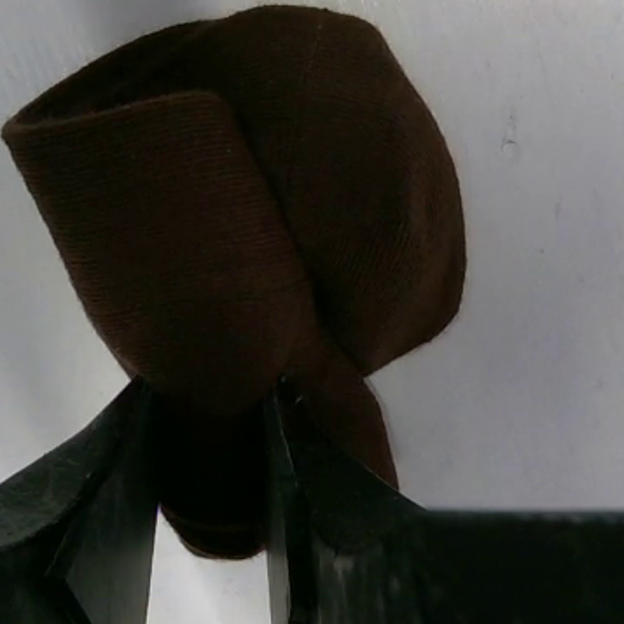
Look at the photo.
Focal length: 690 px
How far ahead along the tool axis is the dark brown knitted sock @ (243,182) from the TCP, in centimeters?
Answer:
The gripper's remaining advance to be level with the dark brown knitted sock @ (243,182) is 1.3 centimeters.
